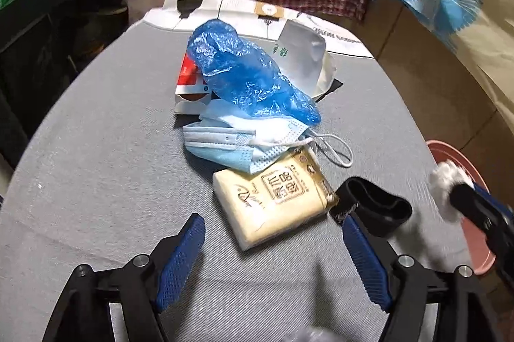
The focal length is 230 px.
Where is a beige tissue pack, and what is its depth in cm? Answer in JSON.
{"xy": [275, 204], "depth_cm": 13.7}
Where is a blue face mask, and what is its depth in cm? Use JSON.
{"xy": [234, 145], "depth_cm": 14.9}
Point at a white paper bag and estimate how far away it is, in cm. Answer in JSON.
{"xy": [304, 54], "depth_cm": 21.9}
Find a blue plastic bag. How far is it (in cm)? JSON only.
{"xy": [245, 76], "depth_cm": 15.3}
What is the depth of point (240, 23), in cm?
35.4
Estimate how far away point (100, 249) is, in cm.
11.0
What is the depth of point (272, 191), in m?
0.14
